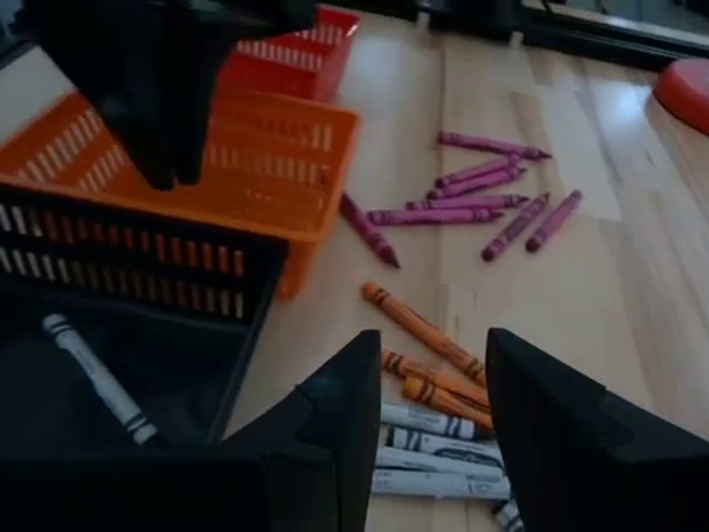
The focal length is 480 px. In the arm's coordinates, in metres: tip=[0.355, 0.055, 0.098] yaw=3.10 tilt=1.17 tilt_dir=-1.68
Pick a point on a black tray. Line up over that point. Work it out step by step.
Black tray: at (0, 319)
Where the gripper would land: (368, 516)
Gap right in the image ≈ -0.168 m
Gap up in the image ≈ 0.069 m
Image right, in the arm's axes = (cos(yaw), sin(yaw)) = (cos(3.10), sin(3.10)) = (-0.999, 0.042)
Image up, in the arm's axes = (-sin(yaw), cos(yaw)) = (-0.042, -0.999)
Move = gap right * image right + gap up * image up = -0.168 * (-0.999, 0.042) + 0.069 * (-0.042, -0.999) = (0.165, -0.076) m
Target = tip + move = (0.355, 0.055) + (0.165, -0.076) = (0.520, -0.021) m
Length of the move = sqrt(0.165^2 + (-0.076)^2) = 0.182 m
Lined up before moving (within 0.02 m)? 0.182 >= 0.02, so no
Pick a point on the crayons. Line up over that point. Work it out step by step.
Crayons: at (466, 200)
Where the gripper would land: (368, 516)
Gap right in the image ≈ 0.056 m
Gap up in the image ≈ 0.196 m
Image right, in the arm's axes = (cos(yaw), sin(yaw)) = (cos(3.10), sin(3.10)) = (-0.999, 0.042)
Image up, in the arm's axes = (-sin(yaw), cos(yaw)) = (-0.042, -0.999)
Move = gap right * image right + gap up * image up = 0.056 * (-0.999, 0.042) + 0.196 * (-0.042, -0.999) = (-0.064, -0.193) m
Target = tip + move = (0.355, 0.055) + (-0.064, -0.193) = (0.291, -0.138) m
Length of the move = sqrt((-0.064)^2 + (-0.193)^2) = 0.203 m
Lined up before moving (within 0.02 m)? 0.203 >= 0.02, so no
